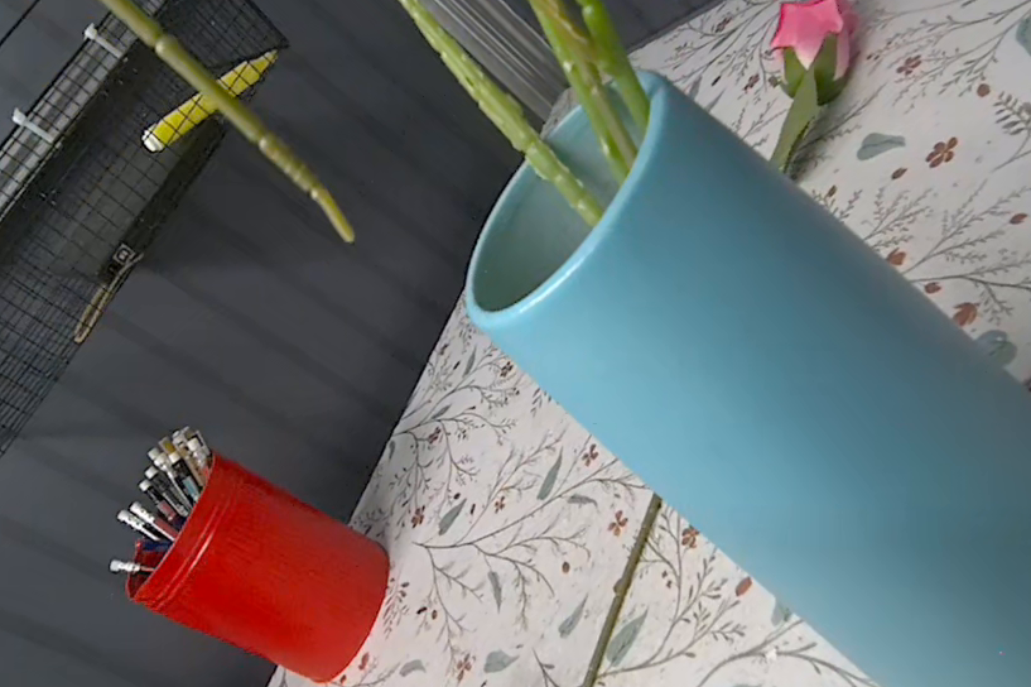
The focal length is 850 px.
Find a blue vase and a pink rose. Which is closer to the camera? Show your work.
Blue vase: at (713, 323), depth ≈ 18.1 cm
Pink rose: at (814, 19), depth ≈ 51.9 cm
Compare the depths: 18.1 < 51.9
Closer to the camera: blue vase
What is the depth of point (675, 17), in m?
0.845
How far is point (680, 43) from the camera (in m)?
0.753
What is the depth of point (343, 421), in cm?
82.6
